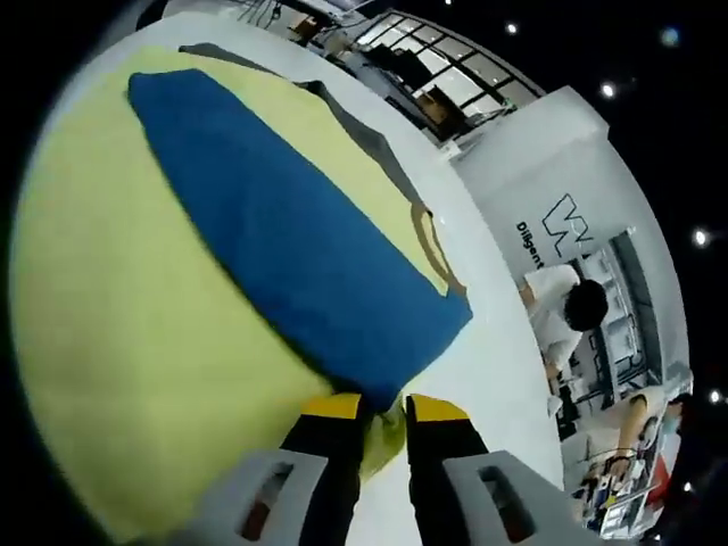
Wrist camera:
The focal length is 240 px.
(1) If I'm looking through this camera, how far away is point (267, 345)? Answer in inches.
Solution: Estimated at 4.2 in.
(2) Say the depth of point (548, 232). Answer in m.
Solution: About 1.994 m from the camera.
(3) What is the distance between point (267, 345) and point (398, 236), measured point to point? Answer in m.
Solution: 0.181 m or so.
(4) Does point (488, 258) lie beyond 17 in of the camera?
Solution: yes
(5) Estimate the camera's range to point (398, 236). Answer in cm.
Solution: I'd estimate 25.0 cm.
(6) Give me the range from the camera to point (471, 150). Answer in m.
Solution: I'd say 2.146 m.
